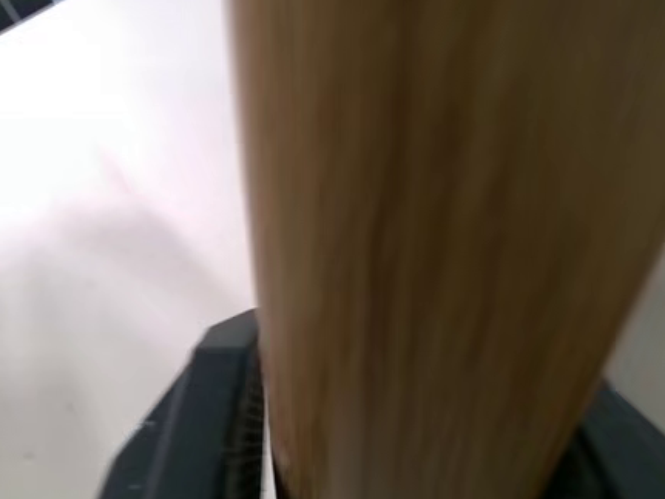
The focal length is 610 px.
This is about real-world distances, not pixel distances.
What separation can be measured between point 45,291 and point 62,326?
0.095 ft

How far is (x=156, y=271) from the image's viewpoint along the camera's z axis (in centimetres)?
22.6

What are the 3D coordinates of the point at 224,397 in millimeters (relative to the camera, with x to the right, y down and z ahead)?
(-12, 16, 66)

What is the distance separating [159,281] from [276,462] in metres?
0.163

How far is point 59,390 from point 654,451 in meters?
0.183

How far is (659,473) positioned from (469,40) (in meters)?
0.049

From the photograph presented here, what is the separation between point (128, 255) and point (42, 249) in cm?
5.5

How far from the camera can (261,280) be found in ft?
0.184

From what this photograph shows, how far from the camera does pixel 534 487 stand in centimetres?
6.5

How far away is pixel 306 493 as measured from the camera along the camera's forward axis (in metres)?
0.066

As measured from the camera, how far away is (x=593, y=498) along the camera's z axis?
0.198 ft

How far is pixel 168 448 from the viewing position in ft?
0.200

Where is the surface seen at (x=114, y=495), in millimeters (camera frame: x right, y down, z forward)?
(-22, 25, 59)

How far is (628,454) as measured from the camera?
6.2 cm

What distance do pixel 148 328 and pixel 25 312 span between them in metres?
0.065

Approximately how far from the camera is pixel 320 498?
0.065 meters

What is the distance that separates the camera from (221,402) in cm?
6.5

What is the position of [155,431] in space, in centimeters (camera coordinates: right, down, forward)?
(-1.9, 1.9, 6.4)
